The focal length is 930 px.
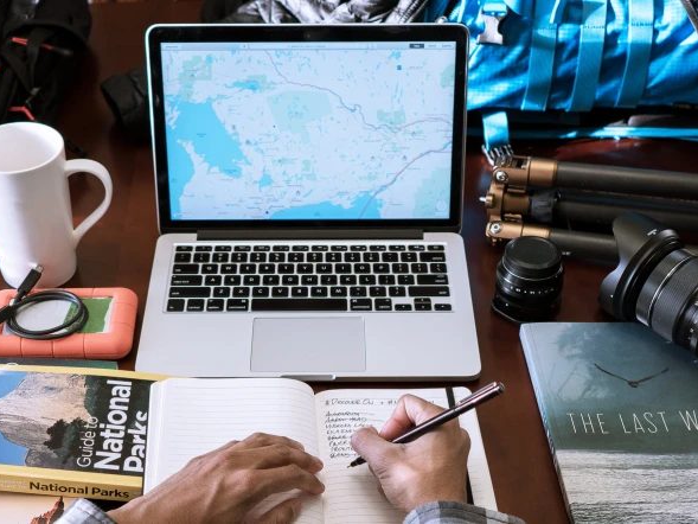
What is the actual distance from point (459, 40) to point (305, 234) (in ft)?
0.95

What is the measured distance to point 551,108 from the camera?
4.28ft

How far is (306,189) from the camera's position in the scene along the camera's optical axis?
3.67 ft

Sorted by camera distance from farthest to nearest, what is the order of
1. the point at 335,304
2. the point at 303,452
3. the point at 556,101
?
1. the point at 556,101
2. the point at 335,304
3. the point at 303,452

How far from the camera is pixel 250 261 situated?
1.11 m

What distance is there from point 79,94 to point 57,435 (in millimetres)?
709

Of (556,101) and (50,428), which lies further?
(556,101)

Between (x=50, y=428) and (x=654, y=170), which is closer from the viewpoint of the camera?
(x=50, y=428)

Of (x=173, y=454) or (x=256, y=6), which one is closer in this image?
(x=173, y=454)

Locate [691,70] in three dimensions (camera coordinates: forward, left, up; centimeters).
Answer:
(124, -45, 25)

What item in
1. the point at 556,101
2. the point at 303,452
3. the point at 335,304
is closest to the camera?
the point at 303,452

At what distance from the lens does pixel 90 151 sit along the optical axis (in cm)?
133

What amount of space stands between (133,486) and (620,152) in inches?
32.7

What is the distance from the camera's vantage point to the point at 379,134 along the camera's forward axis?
43.3 inches

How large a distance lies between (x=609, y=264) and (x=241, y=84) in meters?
0.50

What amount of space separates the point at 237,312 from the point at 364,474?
0.85 feet

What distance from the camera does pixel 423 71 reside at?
42.3 inches

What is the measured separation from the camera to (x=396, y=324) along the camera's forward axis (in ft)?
3.44

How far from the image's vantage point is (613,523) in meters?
0.86

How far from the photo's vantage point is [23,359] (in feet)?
3.25

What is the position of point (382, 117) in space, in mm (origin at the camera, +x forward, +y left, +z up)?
(1093, -39, 168)

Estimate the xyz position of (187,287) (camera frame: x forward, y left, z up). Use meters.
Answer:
(1.08, 0.19, -0.03)

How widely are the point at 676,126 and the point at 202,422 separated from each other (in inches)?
32.0
